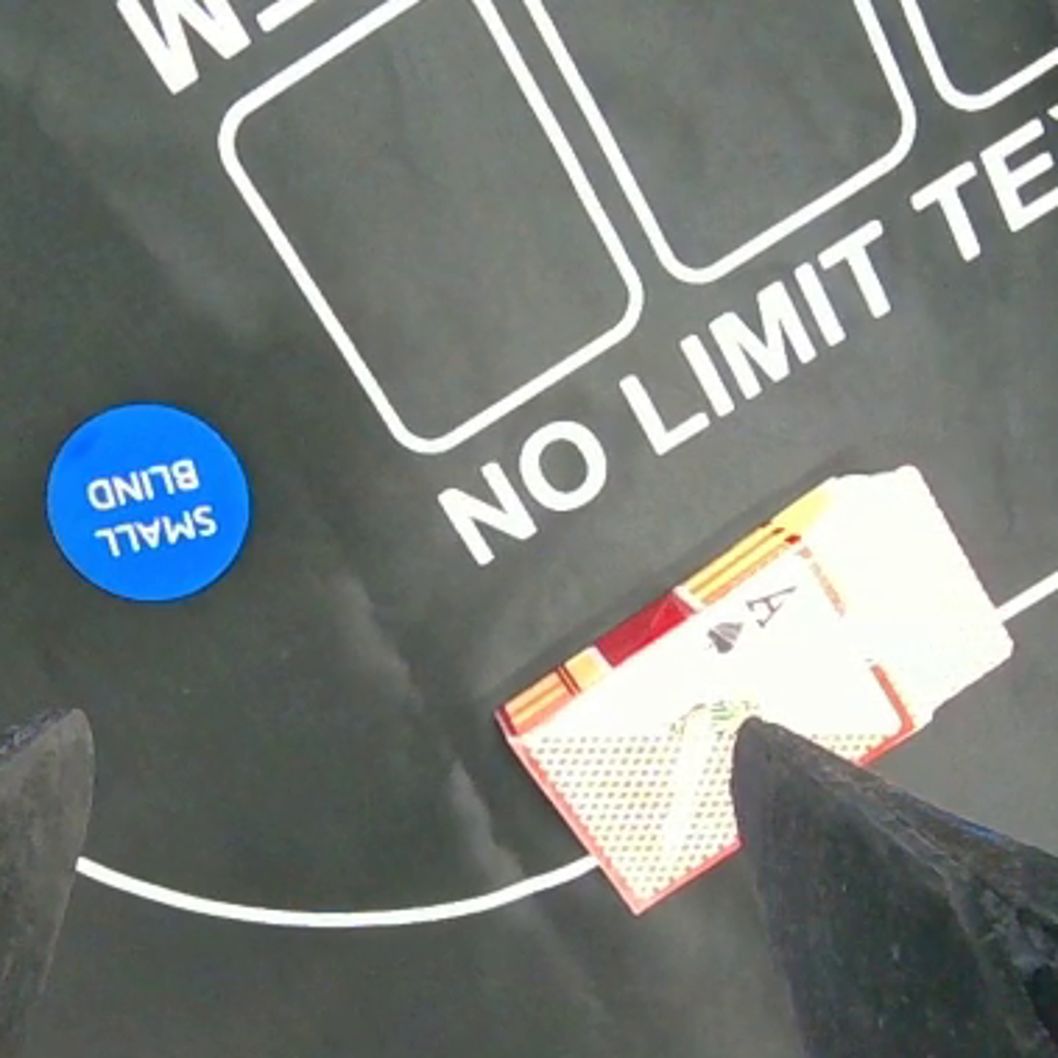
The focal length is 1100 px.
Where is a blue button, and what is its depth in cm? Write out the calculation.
Location: (149, 501)
Edge pixels: (48, 503), (249, 503)
Size in the image = 249 - 48 = 201 px
Actual size: about 4.9 cm
Depth = focal length * actual size / size in the image = 1100 * 4.9 / 201 = 26.8 cm
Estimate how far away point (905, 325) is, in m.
0.281
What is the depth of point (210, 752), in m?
0.295
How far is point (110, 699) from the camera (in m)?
0.288
